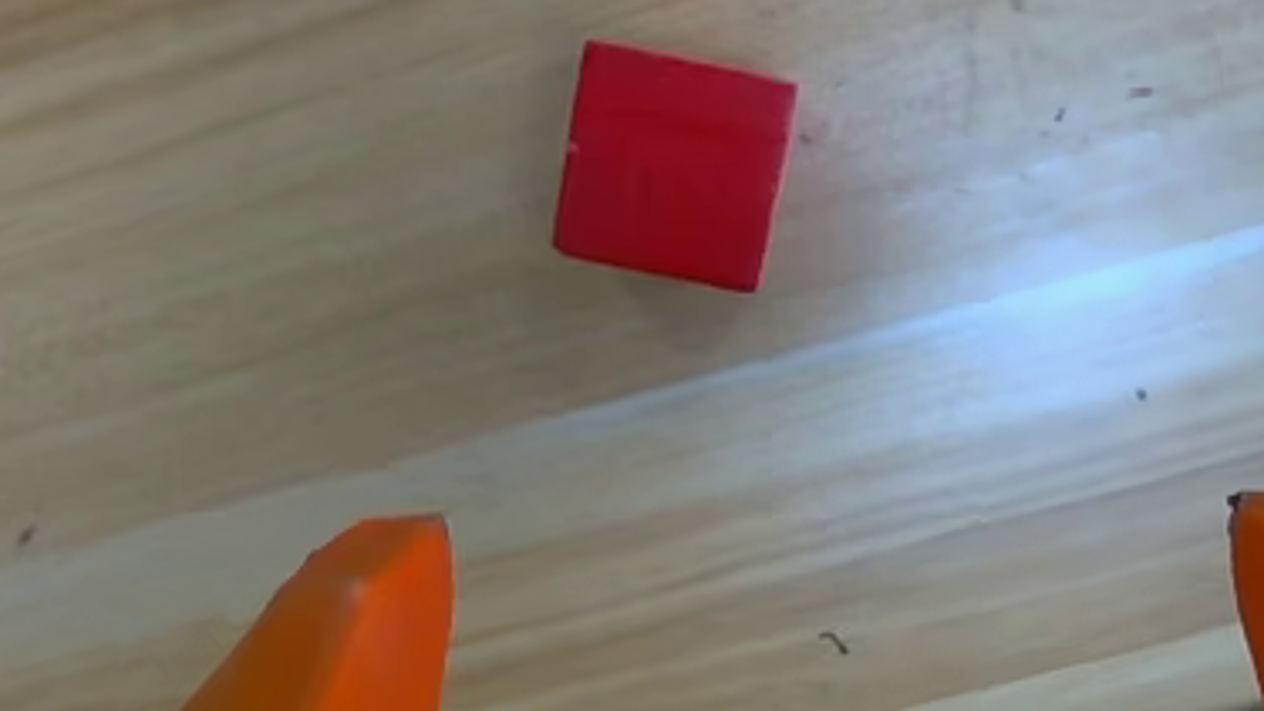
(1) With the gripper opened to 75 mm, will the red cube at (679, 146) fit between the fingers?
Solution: Yes
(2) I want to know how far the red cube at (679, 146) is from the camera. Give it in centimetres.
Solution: 25 cm
